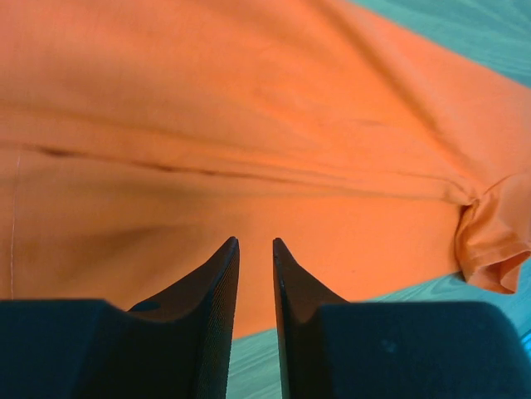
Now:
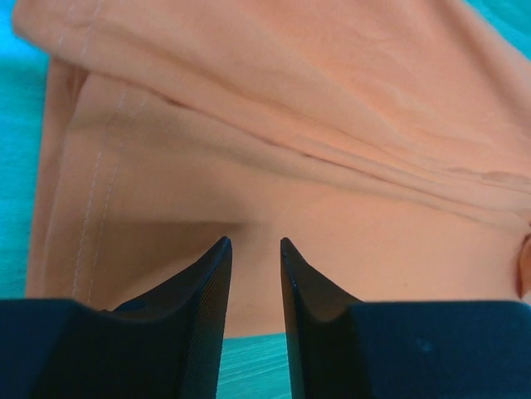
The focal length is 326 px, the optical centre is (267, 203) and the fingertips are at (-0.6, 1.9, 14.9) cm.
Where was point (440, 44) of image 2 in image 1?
[332, 43]
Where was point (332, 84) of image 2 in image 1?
[219, 99]
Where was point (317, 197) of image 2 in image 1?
[236, 205]
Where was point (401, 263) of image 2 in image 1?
[345, 251]
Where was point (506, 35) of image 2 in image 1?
[407, 21]
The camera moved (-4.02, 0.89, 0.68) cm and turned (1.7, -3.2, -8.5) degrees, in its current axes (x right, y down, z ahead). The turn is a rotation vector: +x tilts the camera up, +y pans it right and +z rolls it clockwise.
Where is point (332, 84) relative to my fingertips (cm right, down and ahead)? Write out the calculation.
Match in image 1: (219, 99)
Lens distortion: small
Corrected for the turn = (219, 99) rotated by (-1.7, 3.2, 8.5) degrees = (253, 106)
Parallax in x = 253 - 332 = -79 px
Pixels from centre = 253 - 267 = -14 px
Depth = (focal length × move right - pixels from centre × move ahead) / parallax = (326 × (-4.02) - (-14) × 0.68) / (-79) = (-1310.52 - (-9.52)) / (-79) = -1301 / (-79) = 16.5 cm
Right of the camera = (x - centre x) × depth / focal length = (332 - 267) × 16.5 / 326 = 3.3 cm
Down from the camera = (y - centre y) × depth / focal length = (84 - 203) × 16.5 / 326 = -6.0 cm
From the fingertips = (right, down, depth) - fingertips = (3.3, -6.0, 16.5) - (-0.6, 1.9, 14.9) = (3.9, -7.9, 1.6) cm
Would the fingertips close on that exact spot? no
